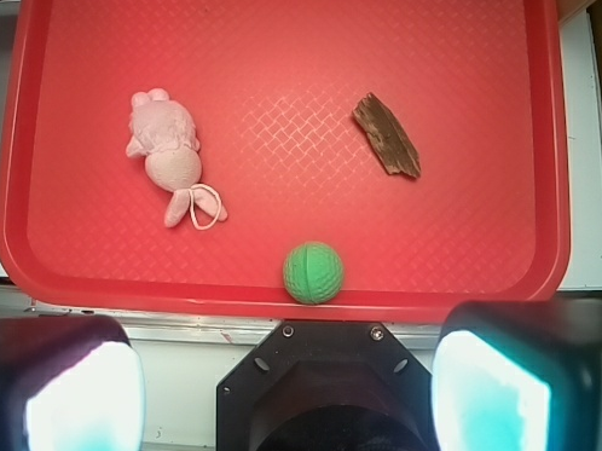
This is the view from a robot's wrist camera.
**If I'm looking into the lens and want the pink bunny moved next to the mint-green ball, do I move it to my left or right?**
left

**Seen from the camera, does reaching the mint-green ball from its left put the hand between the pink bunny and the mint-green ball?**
yes

